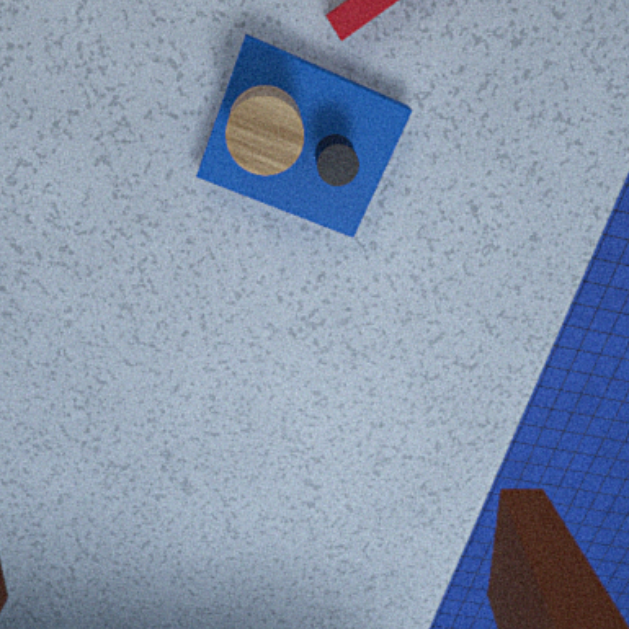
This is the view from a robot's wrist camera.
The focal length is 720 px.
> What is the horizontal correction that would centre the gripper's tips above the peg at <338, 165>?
Around 4.0 cm
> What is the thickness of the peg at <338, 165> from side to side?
Around 2.2 cm
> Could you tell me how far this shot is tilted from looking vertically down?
Around 26°
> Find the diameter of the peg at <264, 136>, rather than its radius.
Around 3.8 cm
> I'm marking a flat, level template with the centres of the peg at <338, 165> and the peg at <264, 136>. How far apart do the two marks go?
Around 4.0 cm
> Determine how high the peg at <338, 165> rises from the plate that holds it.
Around 2.4 cm
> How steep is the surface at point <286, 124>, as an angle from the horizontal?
Around 0°
